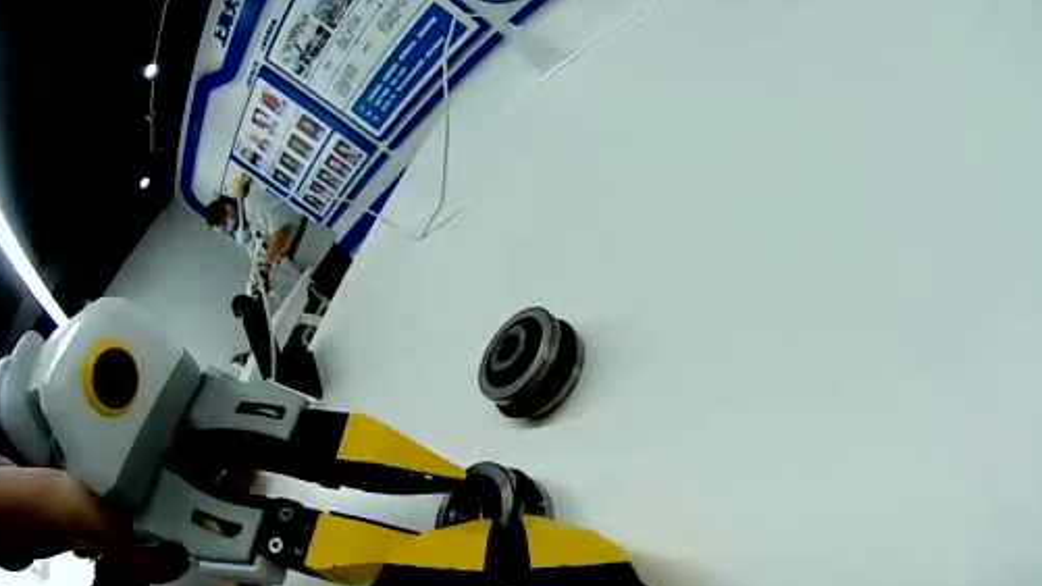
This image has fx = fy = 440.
### Can the camera see the black-ringed wheel right now? Return a boolean.
true

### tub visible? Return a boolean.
false

### Give a pixel on the held wheel, and its distance along the optical axis in cm.
[489, 491], 13.4 centimetres

